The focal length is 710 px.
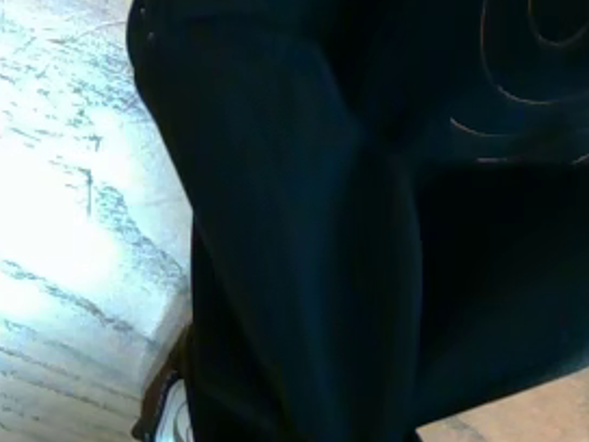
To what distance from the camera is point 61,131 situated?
17.5cm

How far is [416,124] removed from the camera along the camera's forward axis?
0.18 meters

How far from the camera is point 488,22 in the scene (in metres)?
0.18

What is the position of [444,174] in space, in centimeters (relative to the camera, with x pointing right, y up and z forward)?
(4.1, 1.3, 19.0)

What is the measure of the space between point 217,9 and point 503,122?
0.276 ft

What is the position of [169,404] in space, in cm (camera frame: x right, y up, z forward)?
(-3.4, -5.1, 20.2)

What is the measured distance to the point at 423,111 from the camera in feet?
0.60

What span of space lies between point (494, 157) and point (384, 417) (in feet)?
0.40

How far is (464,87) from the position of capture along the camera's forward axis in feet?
0.60

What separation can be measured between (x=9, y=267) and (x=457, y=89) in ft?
0.41

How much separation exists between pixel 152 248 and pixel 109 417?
54 mm

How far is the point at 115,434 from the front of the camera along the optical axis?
0.21 m

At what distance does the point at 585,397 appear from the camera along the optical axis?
0.755ft

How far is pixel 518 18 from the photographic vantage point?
0.18 m

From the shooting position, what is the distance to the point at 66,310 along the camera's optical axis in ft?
0.63

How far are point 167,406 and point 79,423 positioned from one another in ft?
0.09

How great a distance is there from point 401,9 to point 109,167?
8.3 cm

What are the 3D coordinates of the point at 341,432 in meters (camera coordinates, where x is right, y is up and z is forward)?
(0.006, -0.025, 0.085)
